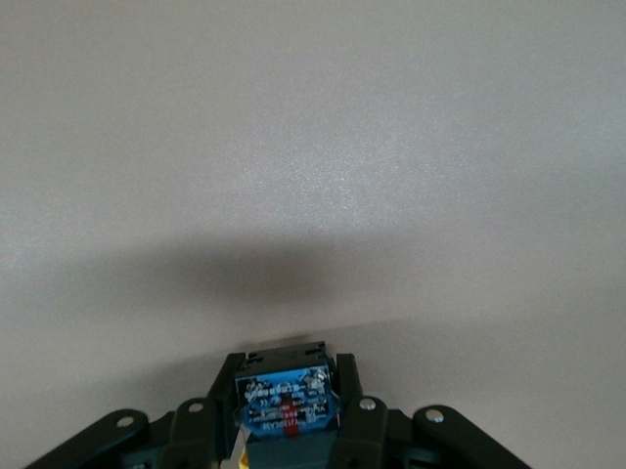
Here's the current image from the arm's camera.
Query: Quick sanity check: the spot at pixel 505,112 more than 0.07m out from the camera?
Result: Yes.
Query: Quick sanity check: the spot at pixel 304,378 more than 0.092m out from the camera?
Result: Yes.
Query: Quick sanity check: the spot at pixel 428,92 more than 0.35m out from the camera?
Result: No.
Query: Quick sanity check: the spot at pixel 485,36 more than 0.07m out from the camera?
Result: Yes.
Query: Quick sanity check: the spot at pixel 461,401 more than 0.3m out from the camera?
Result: No.
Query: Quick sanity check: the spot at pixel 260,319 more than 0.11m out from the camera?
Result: Yes.
